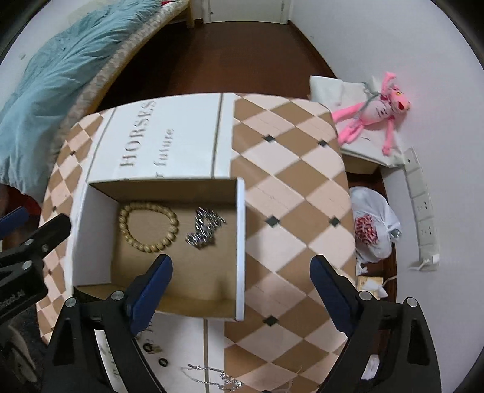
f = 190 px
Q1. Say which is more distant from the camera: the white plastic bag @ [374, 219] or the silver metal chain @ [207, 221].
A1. the white plastic bag

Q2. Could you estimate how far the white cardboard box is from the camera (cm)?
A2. ~24.8 cm

